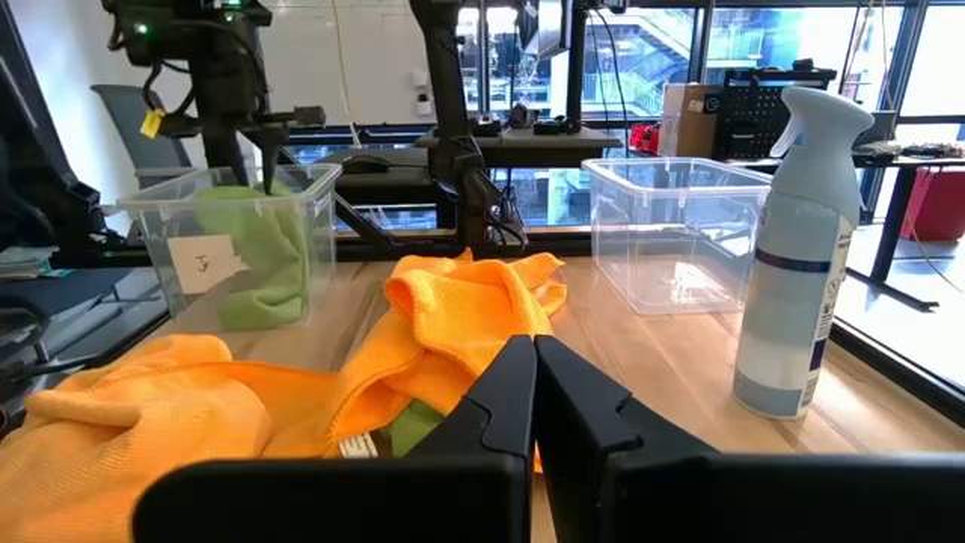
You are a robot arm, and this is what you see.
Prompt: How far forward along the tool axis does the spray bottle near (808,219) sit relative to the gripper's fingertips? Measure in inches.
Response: Around 8.9 in forward.

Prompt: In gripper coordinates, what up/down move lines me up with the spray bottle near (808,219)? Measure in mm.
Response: You'd move 26 mm down.

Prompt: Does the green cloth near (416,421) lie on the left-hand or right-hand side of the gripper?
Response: Hmm, left.

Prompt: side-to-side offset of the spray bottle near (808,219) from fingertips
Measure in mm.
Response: Approximately 204 mm to the right.

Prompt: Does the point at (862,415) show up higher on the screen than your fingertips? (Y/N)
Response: N.

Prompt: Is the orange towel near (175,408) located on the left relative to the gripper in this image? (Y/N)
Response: Y

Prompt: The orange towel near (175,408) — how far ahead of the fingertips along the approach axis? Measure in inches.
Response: 6.0 in ahead.

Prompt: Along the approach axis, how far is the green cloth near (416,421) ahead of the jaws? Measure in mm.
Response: 171 mm in the pointing direction.

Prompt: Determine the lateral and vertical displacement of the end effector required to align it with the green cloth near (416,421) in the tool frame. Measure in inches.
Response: To center the green cloth near (416,421) on the tool axis, the gripper moves 2.4 in to the left and 5.9 in down.

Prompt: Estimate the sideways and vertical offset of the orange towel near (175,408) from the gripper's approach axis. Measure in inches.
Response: It's 8.0 in to the left and 5.0 in down in the gripper's frame.

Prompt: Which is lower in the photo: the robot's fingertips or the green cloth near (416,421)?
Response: The green cloth near (416,421) is lower in the photo.

